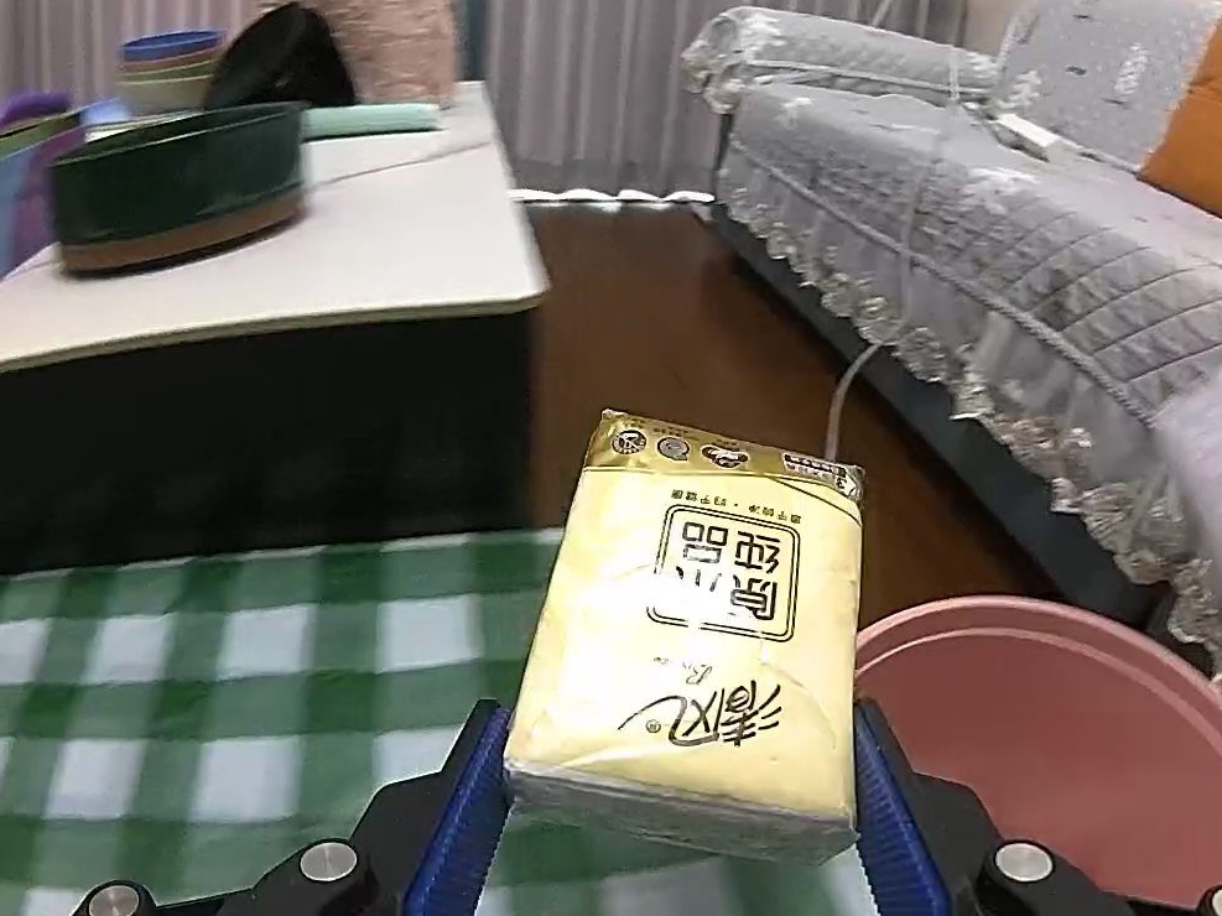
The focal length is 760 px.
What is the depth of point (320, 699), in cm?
22.3
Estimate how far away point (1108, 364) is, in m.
0.595
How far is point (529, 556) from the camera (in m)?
0.288
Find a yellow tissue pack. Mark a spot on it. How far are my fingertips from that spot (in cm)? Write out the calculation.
Where the fingertips would meet: pixel (679, 722), depth ≈ 13.1 cm
Yellow tissue pack: pixel (682, 702), depth ≈ 11.1 cm
Ahead = object depth - fingertip depth = 11.1 - 13.1 = -2.0 cm
Right of the fingertips ≈ 0.1 cm
Down from the fingertips ≈ -0.8 cm
Total distance = sqrt(ahead^2 + right^2 + down^2) = sqrt((-2.0)^2 + 0.1^2 + (-0.8)^2) = 2.2 cm
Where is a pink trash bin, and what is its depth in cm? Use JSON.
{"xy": [1096, 747], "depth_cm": 34.9}
